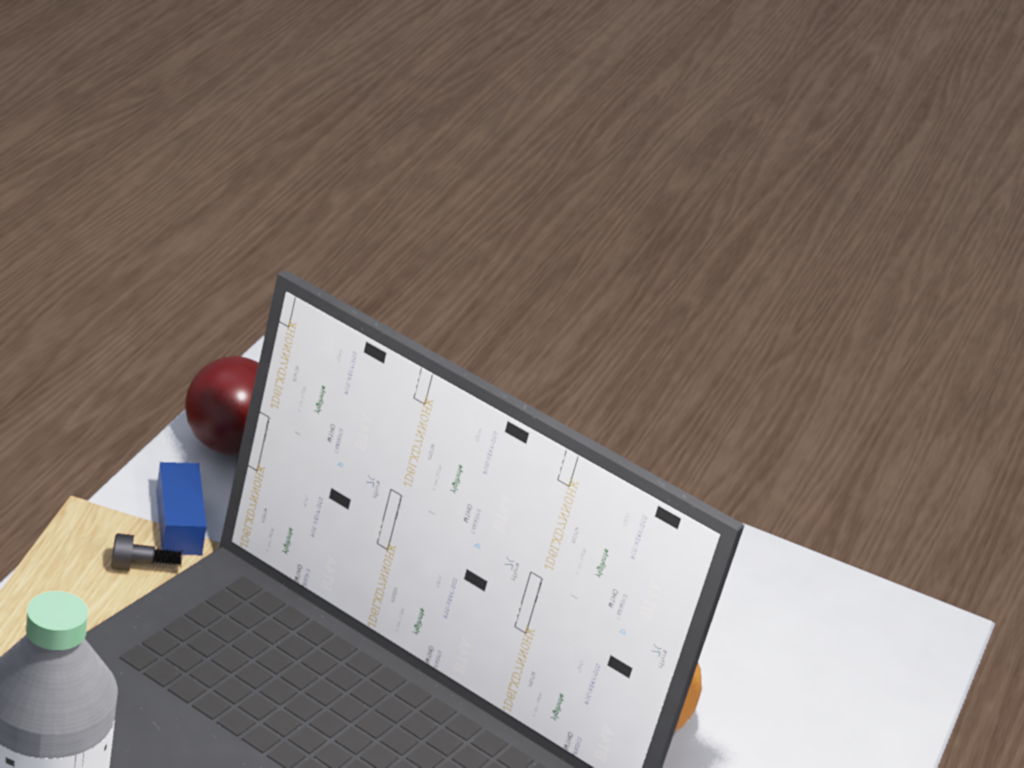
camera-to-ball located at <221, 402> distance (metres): 1.5
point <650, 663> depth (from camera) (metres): 1.3
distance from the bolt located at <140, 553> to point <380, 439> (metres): 0.2
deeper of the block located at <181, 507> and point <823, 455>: point <823, 455>
